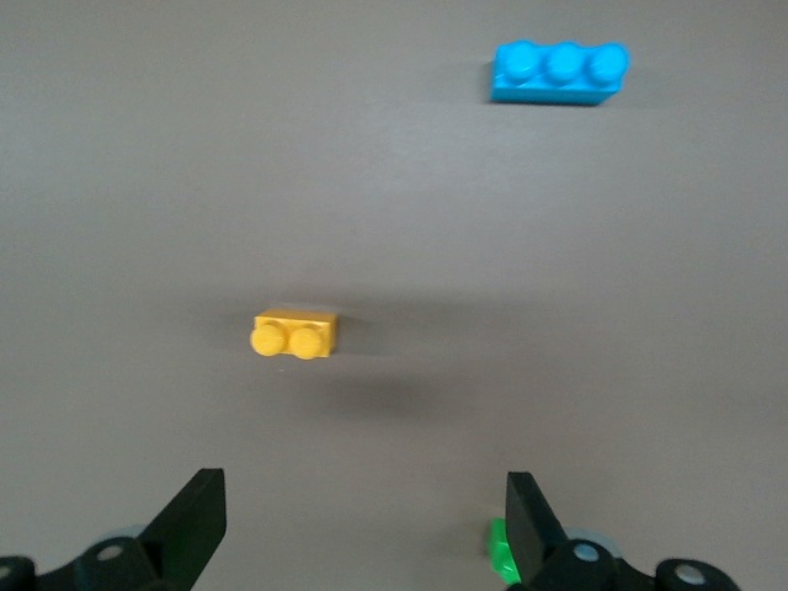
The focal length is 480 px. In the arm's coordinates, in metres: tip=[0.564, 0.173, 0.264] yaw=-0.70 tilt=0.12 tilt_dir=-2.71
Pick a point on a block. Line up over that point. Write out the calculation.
Block: at (564, 73)
Where the gripper would land: (401, 311)
Gap right in the picture ≈ 0.125 m
Gap up in the picture ≈ 0.185 m
Picture right, in the arm's axes = (cos(yaw), sin(yaw)) = (cos(-0.70), sin(-0.70)) = (0.765, -0.644)
Picture up, in the arm's axes = (-sin(yaw), cos(yaw)) = (0.644, 0.765)
Move = gap right × picture right + gap up × picture up = 0.125 × (0.765, -0.644) + 0.185 × (0.644, 0.765) = (0.215, 0.061) m
Goal = tip + move = (0.564, 0.173) + (0.215, 0.061) = (0.779, 0.234) m
Distance to move = √(0.215² + 0.061²) = 0.223 m
Lined up already (within 0.02 m)? 0.223 ≥ 0.02, so no
